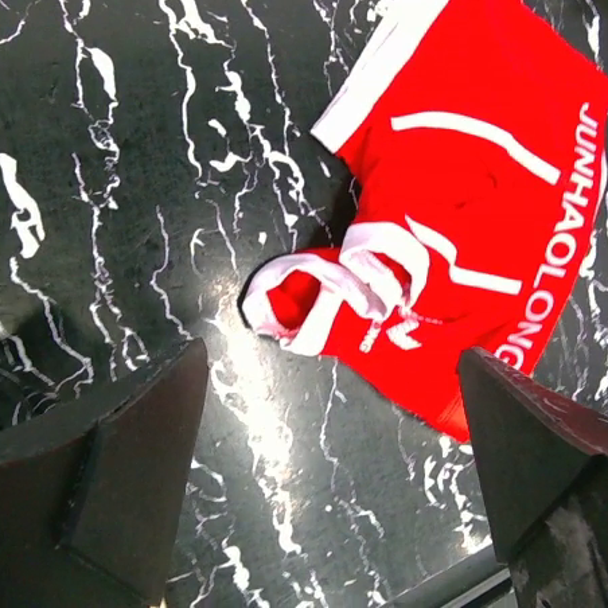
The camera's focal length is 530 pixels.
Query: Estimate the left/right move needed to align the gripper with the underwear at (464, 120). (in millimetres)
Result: right 84mm
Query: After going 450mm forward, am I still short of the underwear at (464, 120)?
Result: nope
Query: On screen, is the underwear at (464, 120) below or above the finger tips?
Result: above
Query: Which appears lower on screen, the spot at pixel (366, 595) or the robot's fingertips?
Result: the spot at pixel (366, 595)
